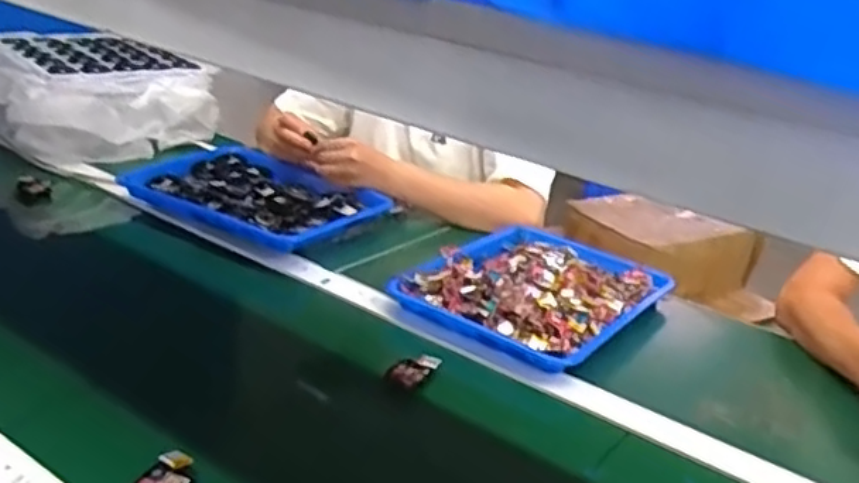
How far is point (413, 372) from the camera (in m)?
0.836
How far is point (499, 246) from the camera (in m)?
0.979
